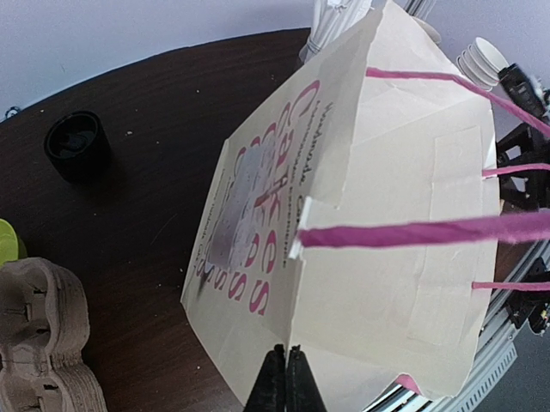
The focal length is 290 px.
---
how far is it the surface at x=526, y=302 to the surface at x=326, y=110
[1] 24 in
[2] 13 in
1
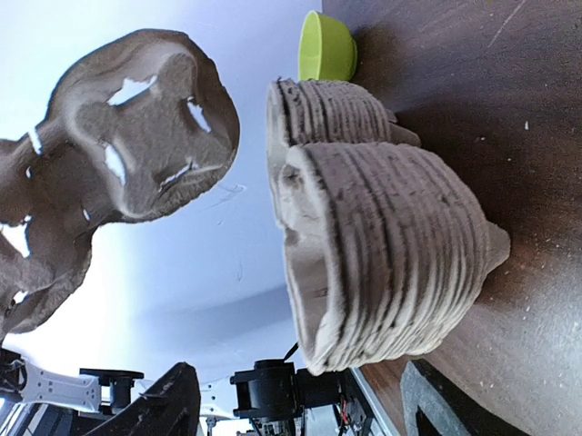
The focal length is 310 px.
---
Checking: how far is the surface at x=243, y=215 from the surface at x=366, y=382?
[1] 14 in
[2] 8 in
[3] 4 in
1
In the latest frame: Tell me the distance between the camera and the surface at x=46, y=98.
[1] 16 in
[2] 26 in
1
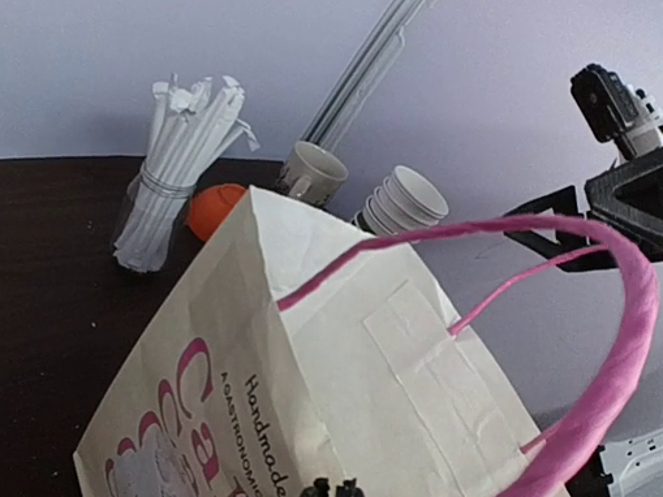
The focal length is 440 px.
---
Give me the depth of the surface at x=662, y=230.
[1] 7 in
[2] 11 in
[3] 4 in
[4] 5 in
1
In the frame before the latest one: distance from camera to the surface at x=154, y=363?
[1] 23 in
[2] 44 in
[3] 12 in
1
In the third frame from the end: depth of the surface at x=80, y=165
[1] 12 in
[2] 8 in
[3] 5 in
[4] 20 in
1
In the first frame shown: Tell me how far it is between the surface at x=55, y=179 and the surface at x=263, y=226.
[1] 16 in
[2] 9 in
1
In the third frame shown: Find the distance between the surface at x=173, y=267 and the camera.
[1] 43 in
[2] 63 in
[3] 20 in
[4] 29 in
3
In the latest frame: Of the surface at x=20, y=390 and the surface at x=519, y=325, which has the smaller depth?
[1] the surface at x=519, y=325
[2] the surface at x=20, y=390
2
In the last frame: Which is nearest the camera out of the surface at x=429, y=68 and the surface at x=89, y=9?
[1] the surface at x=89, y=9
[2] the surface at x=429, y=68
1
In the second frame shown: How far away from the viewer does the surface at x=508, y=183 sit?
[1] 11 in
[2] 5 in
2
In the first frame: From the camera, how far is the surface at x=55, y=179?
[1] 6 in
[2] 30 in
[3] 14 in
3
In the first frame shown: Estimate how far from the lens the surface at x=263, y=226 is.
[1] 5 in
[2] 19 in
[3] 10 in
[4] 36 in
1
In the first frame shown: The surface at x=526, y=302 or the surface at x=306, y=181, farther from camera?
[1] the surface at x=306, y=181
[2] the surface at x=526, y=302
2
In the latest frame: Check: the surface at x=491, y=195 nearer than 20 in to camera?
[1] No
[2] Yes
1
